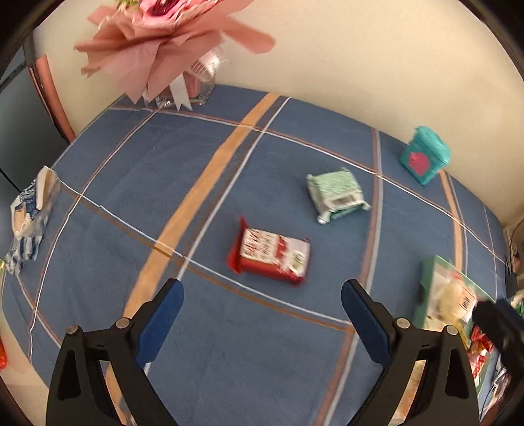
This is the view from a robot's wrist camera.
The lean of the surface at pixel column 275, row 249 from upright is 89 degrees.
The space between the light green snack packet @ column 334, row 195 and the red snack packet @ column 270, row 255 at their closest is 4.3 cm.
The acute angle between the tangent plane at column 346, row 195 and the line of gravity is 85 degrees.
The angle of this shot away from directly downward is 30 degrees.
